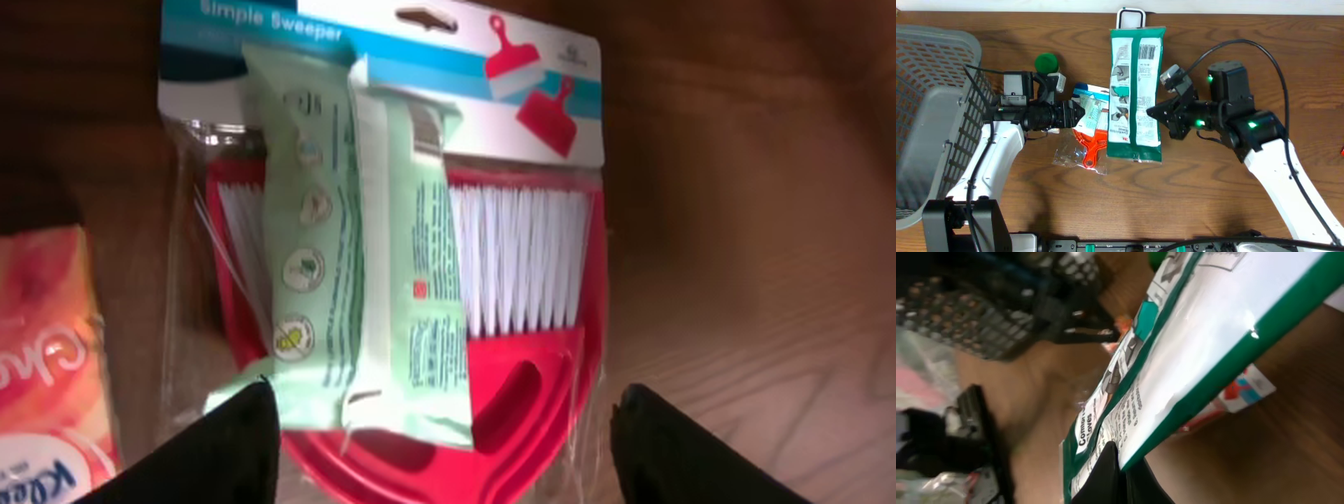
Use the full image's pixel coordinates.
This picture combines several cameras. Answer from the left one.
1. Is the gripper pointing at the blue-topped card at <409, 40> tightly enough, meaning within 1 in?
No.
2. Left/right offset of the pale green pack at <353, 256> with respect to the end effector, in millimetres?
31 mm left.
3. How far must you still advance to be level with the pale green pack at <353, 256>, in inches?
About 3.1 in.
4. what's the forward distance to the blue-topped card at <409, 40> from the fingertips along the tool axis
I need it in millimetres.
About 163 mm.
